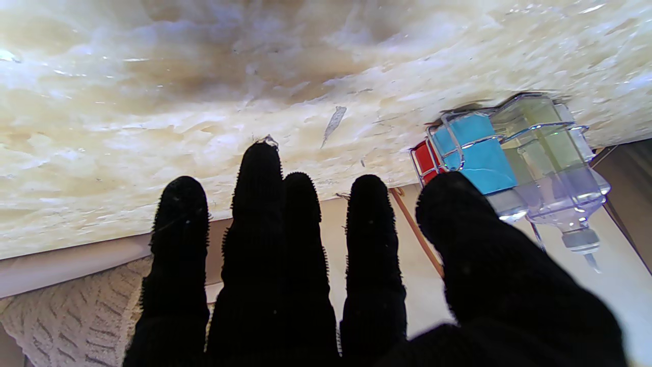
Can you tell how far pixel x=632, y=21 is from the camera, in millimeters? 163
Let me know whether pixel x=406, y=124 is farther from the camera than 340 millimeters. no
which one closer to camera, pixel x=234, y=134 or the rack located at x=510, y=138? pixel x=234, y=134
